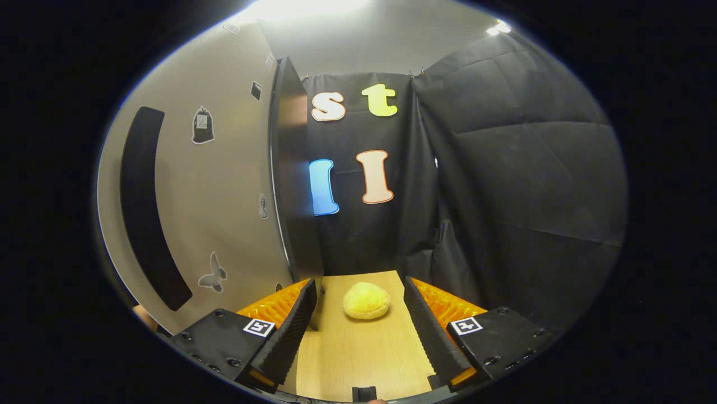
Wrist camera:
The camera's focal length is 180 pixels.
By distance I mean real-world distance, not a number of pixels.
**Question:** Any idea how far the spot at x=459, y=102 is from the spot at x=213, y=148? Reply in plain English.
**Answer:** It comes to 86.0 centimeters.

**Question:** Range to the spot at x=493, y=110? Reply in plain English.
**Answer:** Estimated at 42.5 centimeters.

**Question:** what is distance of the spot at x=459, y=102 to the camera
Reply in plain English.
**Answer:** It's roughly 56.9 centimeters from the lens.

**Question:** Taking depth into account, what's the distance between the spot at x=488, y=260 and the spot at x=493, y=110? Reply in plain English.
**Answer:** I'd say 64.2 centimeters.

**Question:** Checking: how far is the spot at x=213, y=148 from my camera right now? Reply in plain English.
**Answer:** About 14.7 centimeters.

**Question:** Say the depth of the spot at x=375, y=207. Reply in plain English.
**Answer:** It's about 89.5 centimeters away.

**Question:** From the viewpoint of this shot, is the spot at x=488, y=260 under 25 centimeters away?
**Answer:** No

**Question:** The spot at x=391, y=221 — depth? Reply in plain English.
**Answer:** Estimated at 90.7 centimeters.

